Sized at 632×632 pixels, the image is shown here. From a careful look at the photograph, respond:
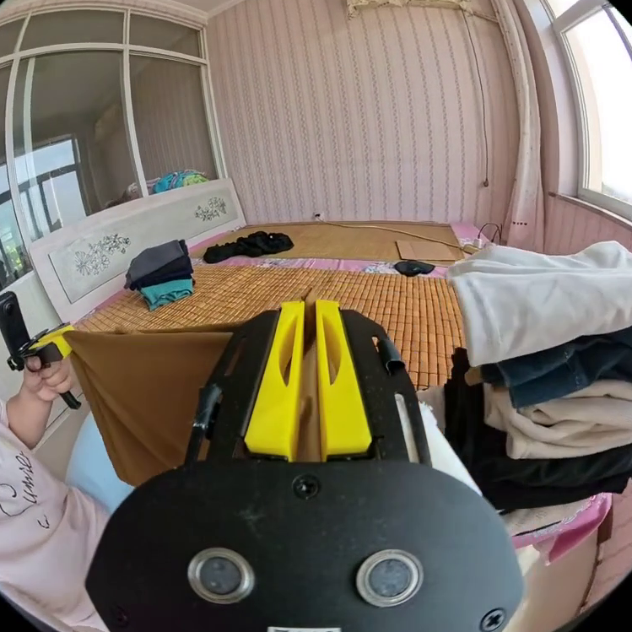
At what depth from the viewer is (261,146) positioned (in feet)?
5.55

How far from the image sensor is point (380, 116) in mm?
1316

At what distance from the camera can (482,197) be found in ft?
4.63

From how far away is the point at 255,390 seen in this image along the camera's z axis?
0.07 meters

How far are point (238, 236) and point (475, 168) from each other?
193.4 cm

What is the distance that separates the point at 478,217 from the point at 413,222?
54.8cm

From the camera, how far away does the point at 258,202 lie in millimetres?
2022

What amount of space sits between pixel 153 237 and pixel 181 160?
1.31 metres

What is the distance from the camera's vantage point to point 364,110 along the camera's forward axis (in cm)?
131.7

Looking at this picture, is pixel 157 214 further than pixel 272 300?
Yes

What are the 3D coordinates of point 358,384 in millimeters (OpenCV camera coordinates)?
(14, 23, 76)

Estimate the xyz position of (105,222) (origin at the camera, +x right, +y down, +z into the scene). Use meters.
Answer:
(-1.261, -0.538, 0.996)

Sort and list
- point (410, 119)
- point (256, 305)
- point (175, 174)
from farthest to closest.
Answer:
point (175, 174), point (410, 119), point (256, 305)

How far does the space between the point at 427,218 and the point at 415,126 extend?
725mm

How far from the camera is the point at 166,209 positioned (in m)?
1.38

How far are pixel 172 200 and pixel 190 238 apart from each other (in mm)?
323

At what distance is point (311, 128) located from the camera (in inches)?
59.36

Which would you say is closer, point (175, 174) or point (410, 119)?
point (410, 119)

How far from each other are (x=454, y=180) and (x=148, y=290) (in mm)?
2072

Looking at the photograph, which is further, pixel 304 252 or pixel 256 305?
pixel 304 252

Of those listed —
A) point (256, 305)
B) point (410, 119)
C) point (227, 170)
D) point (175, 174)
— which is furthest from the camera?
point (227, 170)

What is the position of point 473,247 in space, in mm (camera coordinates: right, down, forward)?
(838, -346, 1059)

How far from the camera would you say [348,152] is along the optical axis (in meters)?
1.55
